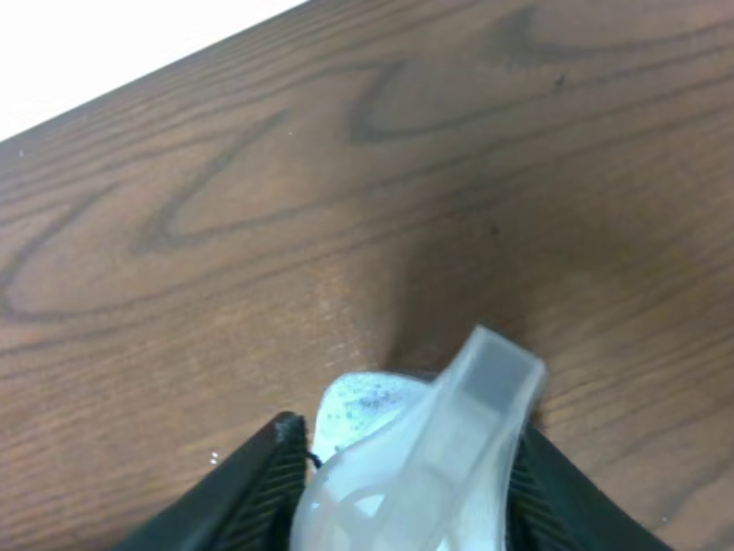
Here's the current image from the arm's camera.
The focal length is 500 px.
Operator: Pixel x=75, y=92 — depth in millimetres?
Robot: 313 millimetres
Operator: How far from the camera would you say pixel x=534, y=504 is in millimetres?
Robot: 74 millimetres
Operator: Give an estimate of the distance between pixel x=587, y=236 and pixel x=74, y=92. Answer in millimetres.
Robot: 312 millimetres
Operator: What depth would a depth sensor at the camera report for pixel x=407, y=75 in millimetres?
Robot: 273 millimetres
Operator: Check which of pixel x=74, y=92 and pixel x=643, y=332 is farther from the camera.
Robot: Pixel x=74, y=92
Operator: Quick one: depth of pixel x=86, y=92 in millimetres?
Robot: 315 millimetres
